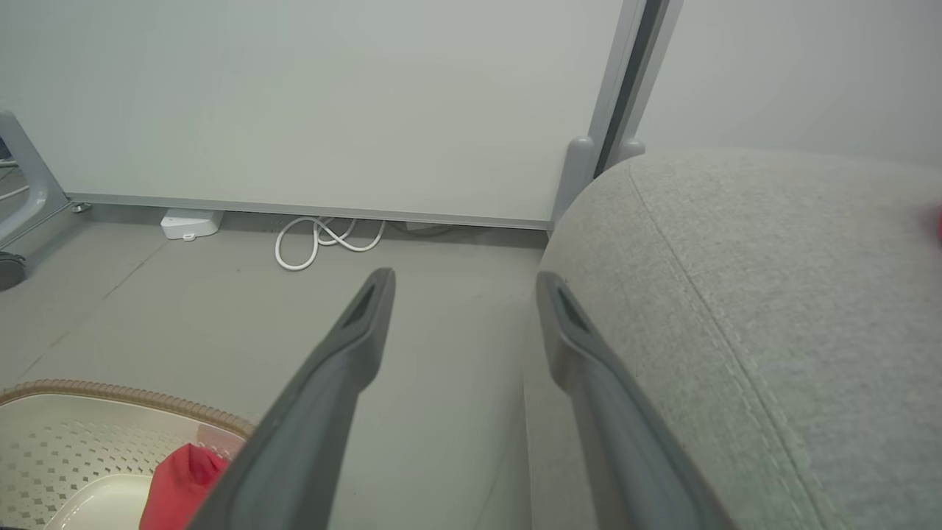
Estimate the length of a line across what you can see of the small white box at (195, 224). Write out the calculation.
Actual span: about 10.0 cm
Endpoints: (161, 223), (217, 226)
Apparent span = sqrt((217 - 161)^2 + (226 - 223)^2) = 56 px
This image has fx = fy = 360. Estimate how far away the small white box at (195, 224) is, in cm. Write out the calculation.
Depth = focal length * actual span / apparent span = 360 * 10.0 / 56 = 64.3 cm
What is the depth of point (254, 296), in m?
0.58
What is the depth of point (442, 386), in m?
0.49
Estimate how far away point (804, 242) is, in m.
0.16
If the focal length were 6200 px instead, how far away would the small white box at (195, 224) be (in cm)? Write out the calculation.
Depth = focal length * actual span / apparent span = 6200 * 10.0 / 56 = 1107.1 cm
